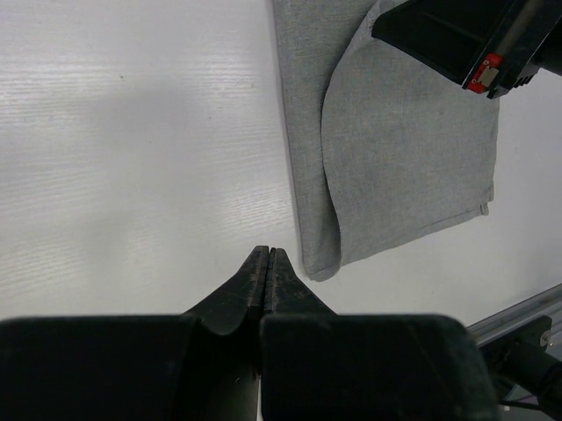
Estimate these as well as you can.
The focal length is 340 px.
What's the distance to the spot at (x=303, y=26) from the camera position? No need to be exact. about 262 mm
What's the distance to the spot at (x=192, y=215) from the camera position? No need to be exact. about 266 mm
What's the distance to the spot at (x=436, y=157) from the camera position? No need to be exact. about 359 mm
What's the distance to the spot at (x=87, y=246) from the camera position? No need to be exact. about 239 mm
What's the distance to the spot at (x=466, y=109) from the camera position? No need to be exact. about 359 mm
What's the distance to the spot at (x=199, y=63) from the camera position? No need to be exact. about 239 mm
